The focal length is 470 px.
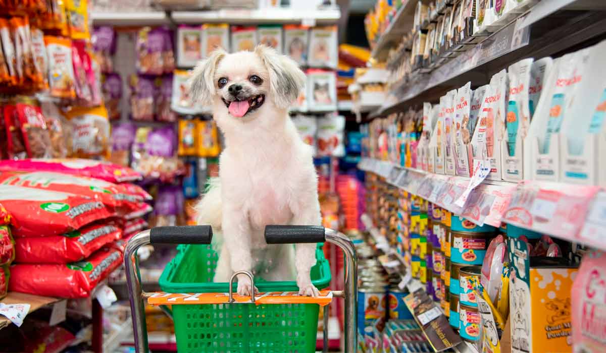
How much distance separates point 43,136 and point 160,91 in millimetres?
2123

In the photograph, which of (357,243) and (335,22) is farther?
(335,22)

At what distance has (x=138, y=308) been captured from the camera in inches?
54.2

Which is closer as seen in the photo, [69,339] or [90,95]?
[69,339]

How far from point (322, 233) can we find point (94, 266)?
113 cm

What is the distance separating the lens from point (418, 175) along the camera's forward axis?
208 cm

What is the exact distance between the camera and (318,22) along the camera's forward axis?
441 centimetres

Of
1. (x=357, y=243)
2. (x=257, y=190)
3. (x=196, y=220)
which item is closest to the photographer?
(x=257, y=190)

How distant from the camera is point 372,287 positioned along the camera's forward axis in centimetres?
273

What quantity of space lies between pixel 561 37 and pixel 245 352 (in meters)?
1.24

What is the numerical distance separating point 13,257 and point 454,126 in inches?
65.2

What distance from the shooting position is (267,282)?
147cm

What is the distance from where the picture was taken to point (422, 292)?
6.64 ft

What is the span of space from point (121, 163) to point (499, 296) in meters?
3.92

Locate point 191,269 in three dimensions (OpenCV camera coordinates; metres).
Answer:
(-0.48, 0.40, 2.02)

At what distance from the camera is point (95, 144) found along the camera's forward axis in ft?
10.2

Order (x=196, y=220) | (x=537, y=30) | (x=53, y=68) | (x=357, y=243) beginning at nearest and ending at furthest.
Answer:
1. (x=537, y=30)
2. (x=196, y=220)
3. (x=53, y=68)
4. (x=357, y=243)

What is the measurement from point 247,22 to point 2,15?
2.41 m

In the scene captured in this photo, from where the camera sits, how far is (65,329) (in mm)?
2305

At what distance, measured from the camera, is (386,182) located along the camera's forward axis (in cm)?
301

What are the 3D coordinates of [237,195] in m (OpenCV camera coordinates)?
(-0.24, 0.07, 1.72)

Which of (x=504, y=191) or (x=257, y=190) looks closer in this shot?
(x=504, y=191)

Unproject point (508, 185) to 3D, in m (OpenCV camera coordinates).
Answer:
(0.49, 0.02, 1.13)
